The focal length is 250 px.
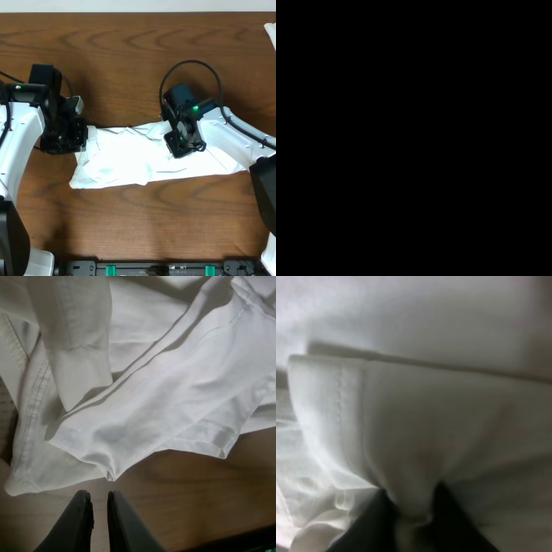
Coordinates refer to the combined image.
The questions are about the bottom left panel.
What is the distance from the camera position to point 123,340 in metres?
0.14

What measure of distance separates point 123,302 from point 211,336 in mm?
65

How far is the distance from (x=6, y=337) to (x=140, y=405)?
0.322 feet

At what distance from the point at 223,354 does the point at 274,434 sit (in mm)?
168

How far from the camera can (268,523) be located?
0.40m

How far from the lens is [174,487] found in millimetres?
280

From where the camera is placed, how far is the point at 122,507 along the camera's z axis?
0.08 metres

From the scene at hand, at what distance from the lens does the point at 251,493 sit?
0.34m

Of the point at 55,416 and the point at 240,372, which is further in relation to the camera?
the point at 240,372

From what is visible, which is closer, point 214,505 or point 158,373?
point 158,373

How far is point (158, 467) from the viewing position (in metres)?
0.26

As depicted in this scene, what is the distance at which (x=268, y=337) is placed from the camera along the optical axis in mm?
192

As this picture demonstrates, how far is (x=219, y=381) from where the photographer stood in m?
0.19

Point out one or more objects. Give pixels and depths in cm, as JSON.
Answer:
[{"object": "T-shirt", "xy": [159, 391], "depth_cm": 18.1}]

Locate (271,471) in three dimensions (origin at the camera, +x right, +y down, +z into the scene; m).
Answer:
(0.165, 0.072, 0.338)

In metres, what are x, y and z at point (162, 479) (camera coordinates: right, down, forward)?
(0.025, 0.069, 0.267)

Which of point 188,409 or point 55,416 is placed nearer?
point 55,416

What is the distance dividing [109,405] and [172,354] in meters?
0.05
